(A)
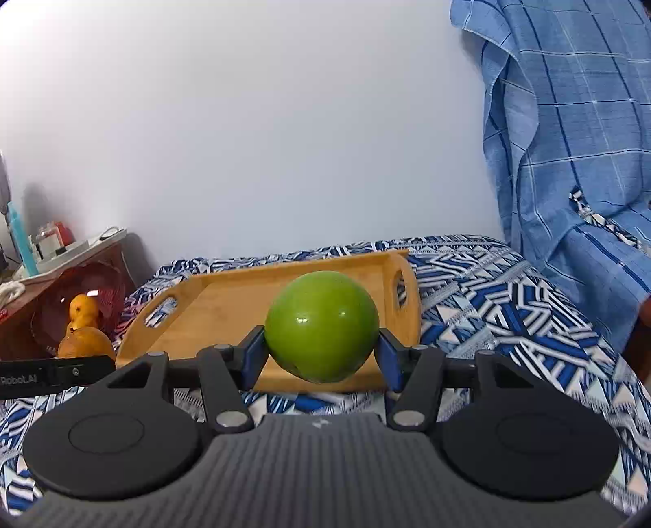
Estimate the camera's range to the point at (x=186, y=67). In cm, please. 56.1
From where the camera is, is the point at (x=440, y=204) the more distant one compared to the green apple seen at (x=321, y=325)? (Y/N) Y
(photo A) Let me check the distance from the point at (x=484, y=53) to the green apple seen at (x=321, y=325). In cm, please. 61.1
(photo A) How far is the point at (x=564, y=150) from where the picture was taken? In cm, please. 41.7
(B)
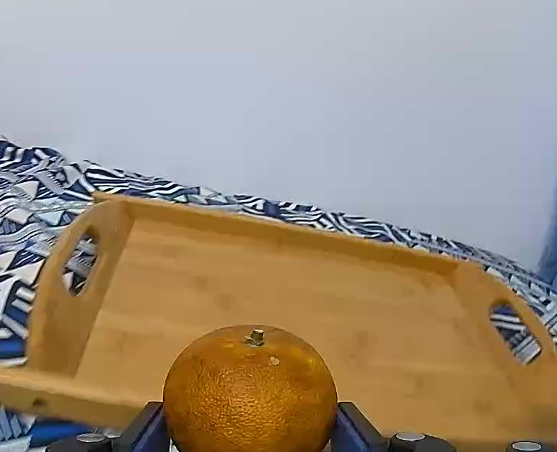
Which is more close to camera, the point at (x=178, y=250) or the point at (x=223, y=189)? point at (x=178, y=250)
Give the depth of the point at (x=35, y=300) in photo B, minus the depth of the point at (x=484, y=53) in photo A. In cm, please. -14.4
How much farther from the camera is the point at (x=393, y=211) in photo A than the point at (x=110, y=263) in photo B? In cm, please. 26.6
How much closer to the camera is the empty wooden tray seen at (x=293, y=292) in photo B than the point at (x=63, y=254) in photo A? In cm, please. 9.4
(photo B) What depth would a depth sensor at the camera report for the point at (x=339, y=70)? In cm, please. 64.2
